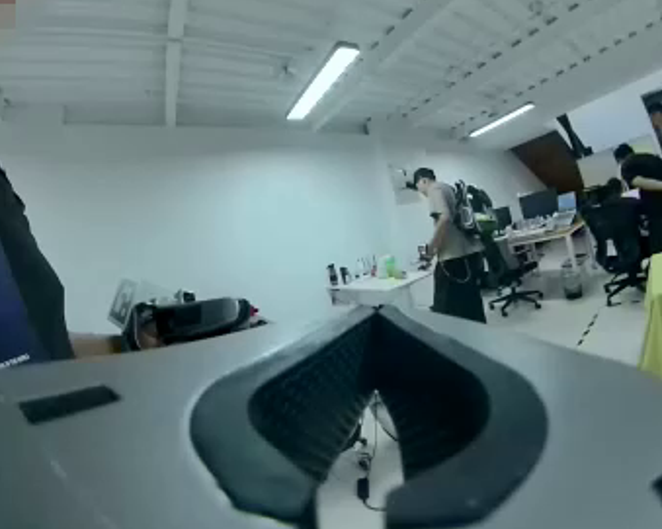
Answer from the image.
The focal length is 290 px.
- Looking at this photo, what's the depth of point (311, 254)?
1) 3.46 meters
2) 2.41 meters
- 1
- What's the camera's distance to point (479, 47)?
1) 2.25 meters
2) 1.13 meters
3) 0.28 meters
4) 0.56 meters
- 1
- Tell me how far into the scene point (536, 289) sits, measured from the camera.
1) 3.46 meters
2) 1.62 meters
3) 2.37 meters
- 1
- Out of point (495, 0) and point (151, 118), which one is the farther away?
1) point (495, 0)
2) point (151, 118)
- 2
